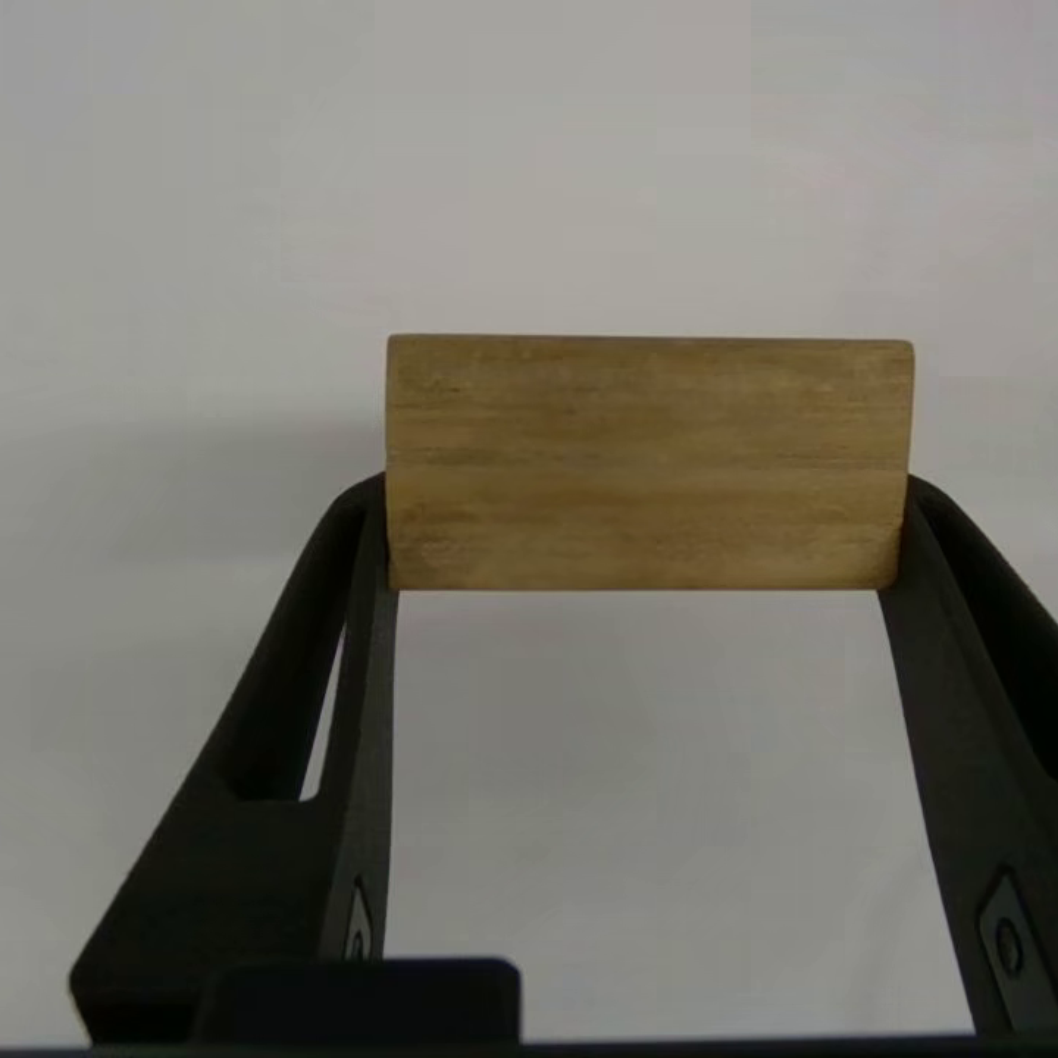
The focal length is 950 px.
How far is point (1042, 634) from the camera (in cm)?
9.9
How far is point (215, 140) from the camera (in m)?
0.217
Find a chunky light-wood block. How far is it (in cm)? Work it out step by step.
Position in the image: (604, 460)
Endpoints: (387, 462), (907, 462)
Apparent span = 907 - 387 = 520 px
Real span: about 6.3 cm
Depth = focal length * real span / apparent span = 950 * 6.3 / 520 = 11.5 cm
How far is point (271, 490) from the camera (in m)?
0.235
